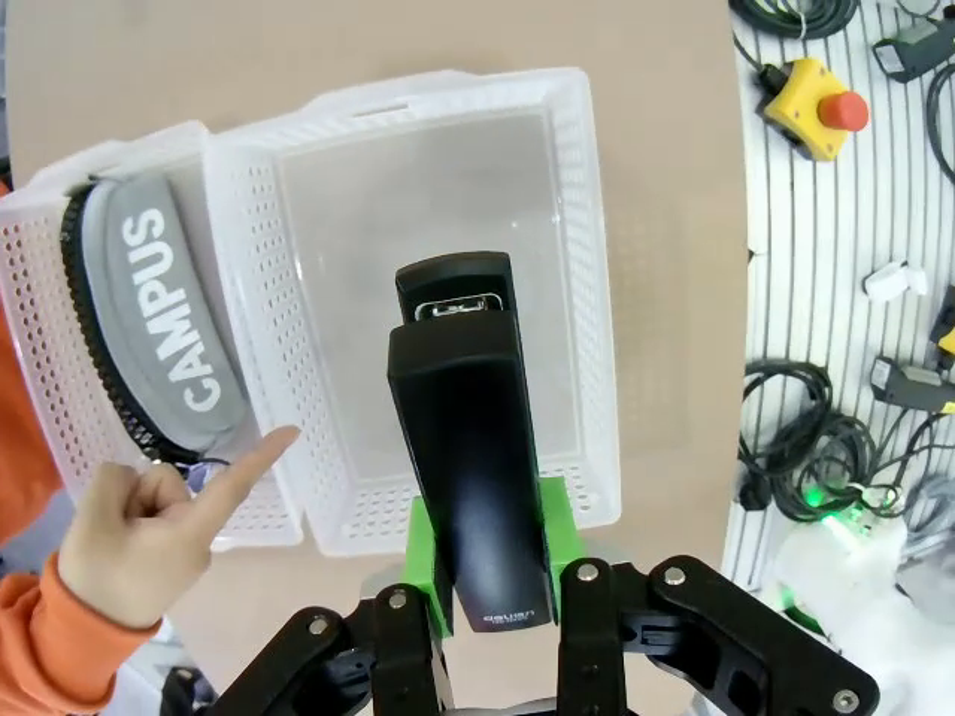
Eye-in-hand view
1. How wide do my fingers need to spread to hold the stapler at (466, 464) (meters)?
0.027
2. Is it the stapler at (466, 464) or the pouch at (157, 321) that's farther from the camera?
pouch
